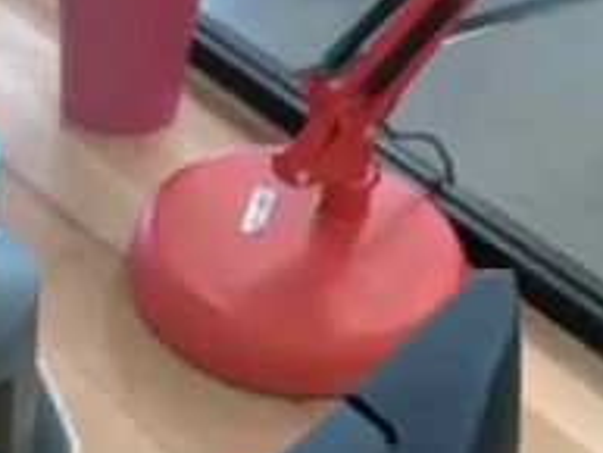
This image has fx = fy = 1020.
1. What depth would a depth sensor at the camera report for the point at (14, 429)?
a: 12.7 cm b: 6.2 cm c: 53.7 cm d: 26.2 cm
d: 26.2 cm
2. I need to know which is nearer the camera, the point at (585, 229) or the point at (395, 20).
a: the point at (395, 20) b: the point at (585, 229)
a: the point at (395, 20)
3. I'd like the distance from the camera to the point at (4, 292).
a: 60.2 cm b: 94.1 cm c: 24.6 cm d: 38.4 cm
c: 24.6 cm
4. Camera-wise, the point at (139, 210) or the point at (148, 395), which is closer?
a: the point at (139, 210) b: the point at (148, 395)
b: the point at (148, 395)
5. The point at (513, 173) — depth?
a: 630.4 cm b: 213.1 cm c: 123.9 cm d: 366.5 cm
b: 213.1 cm
